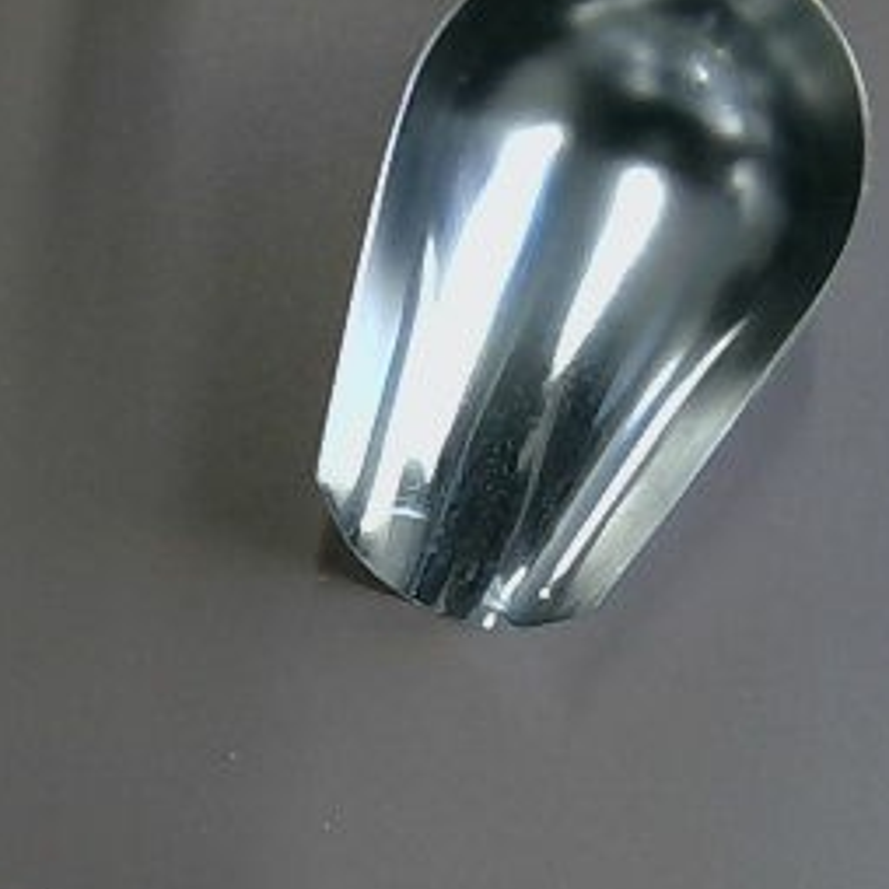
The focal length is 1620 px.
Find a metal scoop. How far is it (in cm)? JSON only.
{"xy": [621, 187], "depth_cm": 34.4}
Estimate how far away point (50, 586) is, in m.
0.364
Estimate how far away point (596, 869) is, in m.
0.356
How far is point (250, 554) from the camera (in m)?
0.364
